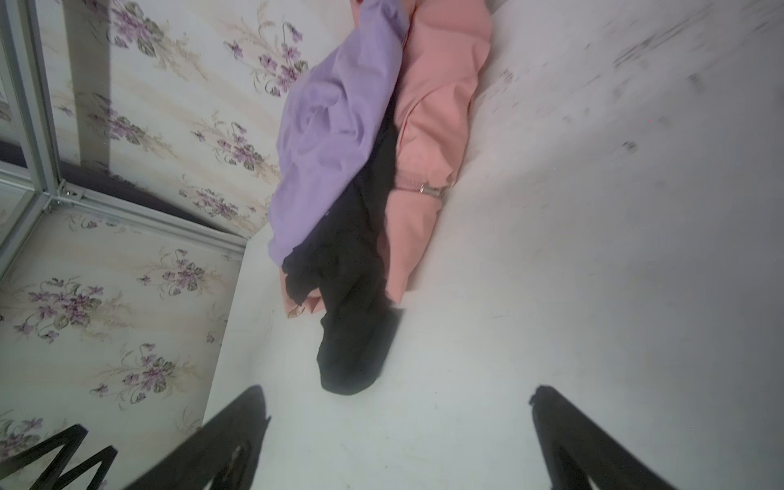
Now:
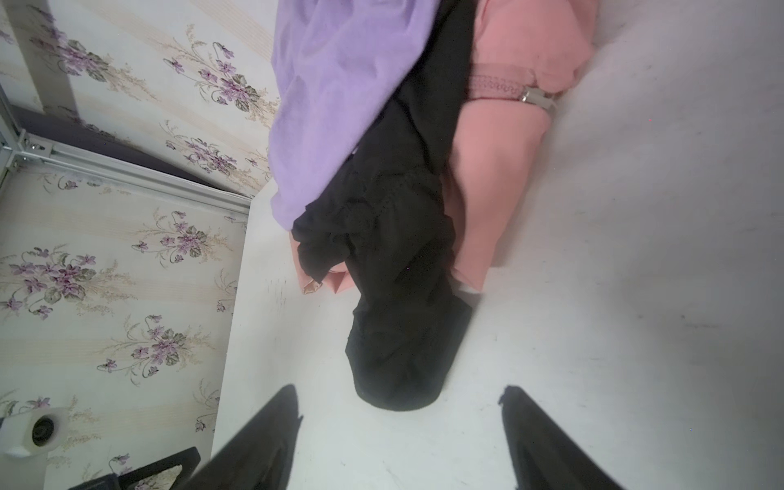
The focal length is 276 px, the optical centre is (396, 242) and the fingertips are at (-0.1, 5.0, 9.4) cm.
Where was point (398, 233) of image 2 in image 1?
[348, 267]
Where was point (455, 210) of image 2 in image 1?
[384, 253]
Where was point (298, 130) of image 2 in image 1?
[291, 197]
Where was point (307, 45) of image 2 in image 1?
[300, 147]
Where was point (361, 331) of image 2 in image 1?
[328, 340]
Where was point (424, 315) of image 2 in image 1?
[367, 322]
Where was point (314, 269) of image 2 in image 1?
[296, 294]
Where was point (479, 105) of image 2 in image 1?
[398, 192]
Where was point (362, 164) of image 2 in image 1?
[330, 223]
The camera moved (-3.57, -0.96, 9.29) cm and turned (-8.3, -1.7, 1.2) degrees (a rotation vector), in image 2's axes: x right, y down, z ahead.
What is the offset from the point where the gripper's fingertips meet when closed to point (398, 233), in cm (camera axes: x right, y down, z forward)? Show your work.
In image 1: (348, 267)
Lens distortion: small
Without the rotation = (348, 267) rotated by (8.3, 1.7, -1.2) degrees = (357, 228)
Parallax in x = 357 − 398 = -41 px
Pixels from centre = 357 − 396 = -39 px
Depth = (focal length × move right − pixels from centre × move ahead) / parallax = (276 × (-3.57) − (-39) × 9.29) / (-41) = (-985.32 − (-362.31)) / (-41) = -623.01 / (-41) = 15.2 cm
Right of the camera = (x − centre x) × depth / focal length = (398 − 396) × 15.2 / 276 = 0.1 cm
Down from the camera = (y − centre y) × depth / focal length = (233 − 242) × 15.2 / 276 = -0.5 cm
Offset = (right, down, depth) − fingertips = (0.1, -0.5, 15.2) − (-0.1, 5.0, 9.4) = (0.2, -5.5, 5.8) cm
Is that point where the fingertips would close? no
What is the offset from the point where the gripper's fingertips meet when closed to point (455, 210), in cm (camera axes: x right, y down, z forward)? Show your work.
In image 1: (384, 253)
Lens distortion: small
Without the rotation = (384, 253) rotated by (8.3, 1.7, -1.2) degrees = (392, 213)
Parallax in x = 392 − 455 = -63 px
Pixels from centre = 392 − 396 = -4 px
Depth = (focal length × move right − pixels from centre × move ahead) / parallax = (276 × (-3.57) − (-4) × 9.29) / (-63) = (-985.32 − (-37.16)) / (-63) = -948.16 / (-63) = 15.1 cm
Right of the camera = (x − centre x) × depth / focal length = (455 − 396) × 15.1 / 276 = 3.2 cm
Down from the camera = (y − centre y) × depth / focal length = (210 − 242) × 15.1 / 276 = -1.8 cm
Offset = (right, down, depth) − fingertips = (3.2, -1.8, 15.1) − (-0.1, 5.0, 9.4) = (3.3, -6.8, 5.7) cm
Is that point where the fingertips would close? no
